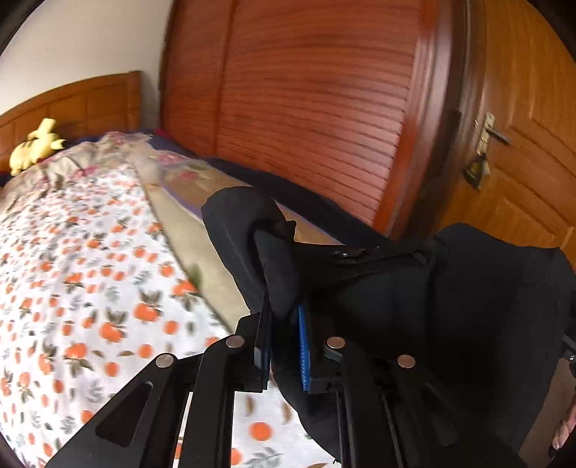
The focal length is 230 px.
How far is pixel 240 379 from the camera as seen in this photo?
0.06 meters

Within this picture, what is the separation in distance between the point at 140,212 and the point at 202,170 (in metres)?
0.21

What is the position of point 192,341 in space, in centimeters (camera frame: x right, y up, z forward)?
(-11.6, -12.9, 23.7)

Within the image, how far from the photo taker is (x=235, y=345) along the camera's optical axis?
0.240 feet

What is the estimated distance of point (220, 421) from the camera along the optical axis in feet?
0.13

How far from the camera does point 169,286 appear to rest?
11.63 inches

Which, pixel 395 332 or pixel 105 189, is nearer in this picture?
pixel 395 332

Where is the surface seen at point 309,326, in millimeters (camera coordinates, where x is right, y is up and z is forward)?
(9, -38, 88)

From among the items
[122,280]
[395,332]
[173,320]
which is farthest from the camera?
[122,280]

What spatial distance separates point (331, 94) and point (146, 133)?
129.0cm

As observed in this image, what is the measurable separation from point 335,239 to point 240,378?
373 millimetres

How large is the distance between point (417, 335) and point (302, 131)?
0.52m

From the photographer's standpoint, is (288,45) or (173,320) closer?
(173,320)

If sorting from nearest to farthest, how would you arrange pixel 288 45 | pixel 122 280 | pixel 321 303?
pixel 321 303, pixel 122 280, pixel 288 45

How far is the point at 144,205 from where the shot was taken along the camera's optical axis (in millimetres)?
441

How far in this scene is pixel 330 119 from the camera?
470 mm

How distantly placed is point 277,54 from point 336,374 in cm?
69.0

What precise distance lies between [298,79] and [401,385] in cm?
61.3

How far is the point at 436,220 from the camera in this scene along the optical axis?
83.8 cm

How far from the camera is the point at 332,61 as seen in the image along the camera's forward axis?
0.40 metres

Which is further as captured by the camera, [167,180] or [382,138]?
[167,180]

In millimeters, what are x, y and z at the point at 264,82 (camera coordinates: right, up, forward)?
(-68, 444, 556)

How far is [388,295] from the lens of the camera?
159mm
